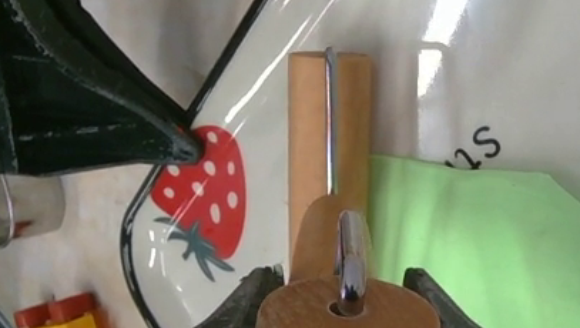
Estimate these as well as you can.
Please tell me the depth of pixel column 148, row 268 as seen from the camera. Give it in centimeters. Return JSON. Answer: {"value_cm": 37.5}
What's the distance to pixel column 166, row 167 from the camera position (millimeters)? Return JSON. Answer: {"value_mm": 344}
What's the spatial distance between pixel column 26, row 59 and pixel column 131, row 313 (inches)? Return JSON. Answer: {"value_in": 8.1}
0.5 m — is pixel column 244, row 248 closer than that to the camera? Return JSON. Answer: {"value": true}
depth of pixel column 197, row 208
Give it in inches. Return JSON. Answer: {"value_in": 13.0}
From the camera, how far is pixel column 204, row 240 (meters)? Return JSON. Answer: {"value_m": 0.331}
